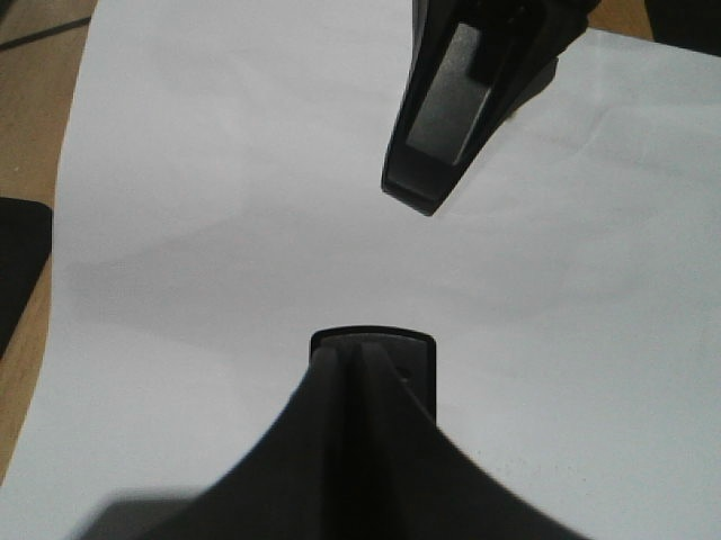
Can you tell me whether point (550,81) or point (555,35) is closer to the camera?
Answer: point (555,35)
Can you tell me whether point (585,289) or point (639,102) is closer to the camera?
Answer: point (585,289)
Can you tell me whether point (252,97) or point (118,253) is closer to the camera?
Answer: point (118,253)
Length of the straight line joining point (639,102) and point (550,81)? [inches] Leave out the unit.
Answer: 1.8
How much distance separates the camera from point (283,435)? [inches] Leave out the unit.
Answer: 3.2
